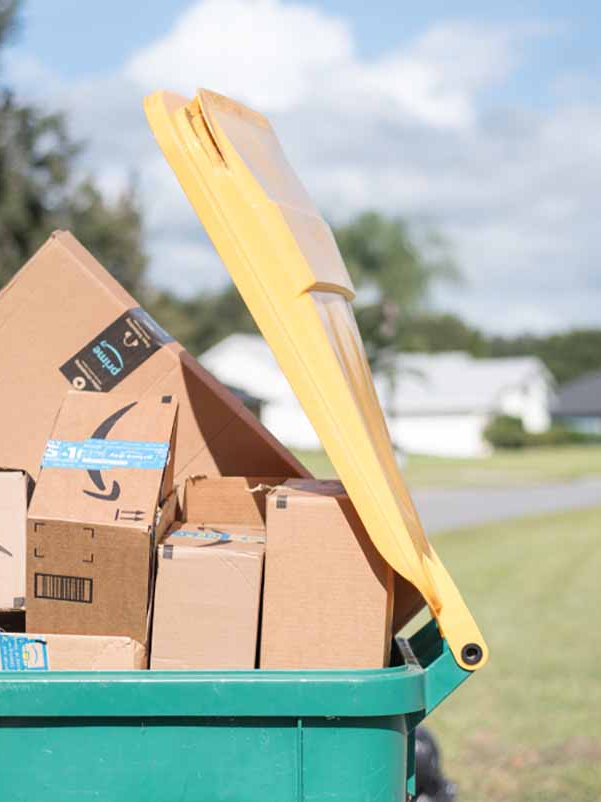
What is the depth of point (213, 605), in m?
3.236
